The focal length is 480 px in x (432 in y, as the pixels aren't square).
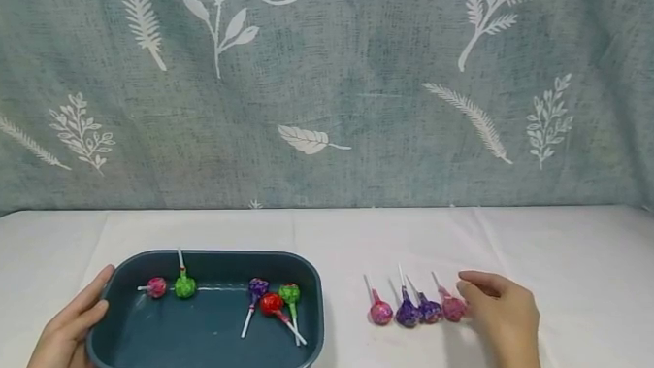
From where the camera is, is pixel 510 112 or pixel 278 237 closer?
pixel 510 112

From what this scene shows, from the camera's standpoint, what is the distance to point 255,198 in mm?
736

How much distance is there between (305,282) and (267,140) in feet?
0.674

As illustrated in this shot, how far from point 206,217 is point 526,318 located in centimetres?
44.0

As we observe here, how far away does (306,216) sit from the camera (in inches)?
29.02

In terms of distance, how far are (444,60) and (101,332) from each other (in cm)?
53.1

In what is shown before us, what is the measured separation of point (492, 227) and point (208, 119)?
0.452 m

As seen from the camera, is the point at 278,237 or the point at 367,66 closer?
the point at 367,66

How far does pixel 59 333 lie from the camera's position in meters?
0.470

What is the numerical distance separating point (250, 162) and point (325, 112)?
139 millimetres

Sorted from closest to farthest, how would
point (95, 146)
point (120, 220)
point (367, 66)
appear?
point (367, 66) → point (95, 146) → point (120, 220)

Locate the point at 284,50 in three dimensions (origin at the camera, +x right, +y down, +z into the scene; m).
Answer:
(-0.049, -0.171, 0.536)

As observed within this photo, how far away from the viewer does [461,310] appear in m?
0.608

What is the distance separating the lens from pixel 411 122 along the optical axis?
64.6cm

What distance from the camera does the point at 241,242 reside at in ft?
2.218

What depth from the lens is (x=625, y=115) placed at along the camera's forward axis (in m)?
0.633

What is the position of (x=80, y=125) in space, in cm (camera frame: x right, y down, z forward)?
(-32.3, -8.4, 60.0)

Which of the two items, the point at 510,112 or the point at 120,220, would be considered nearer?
the point at 510,112

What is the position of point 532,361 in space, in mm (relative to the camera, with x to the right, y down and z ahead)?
(185, 178, 481)

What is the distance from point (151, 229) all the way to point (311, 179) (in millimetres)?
247

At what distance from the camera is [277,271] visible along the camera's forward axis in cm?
61.4

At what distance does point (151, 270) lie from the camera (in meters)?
0.595

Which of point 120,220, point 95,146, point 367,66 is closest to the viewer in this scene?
point 367,66
